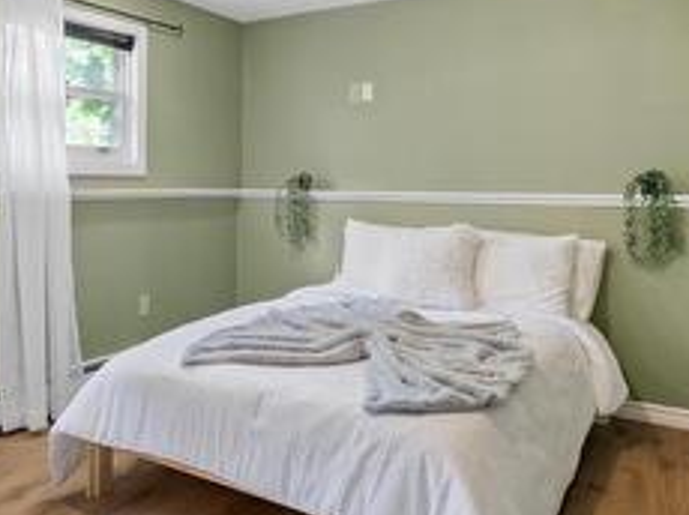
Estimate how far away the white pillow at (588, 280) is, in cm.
291.7
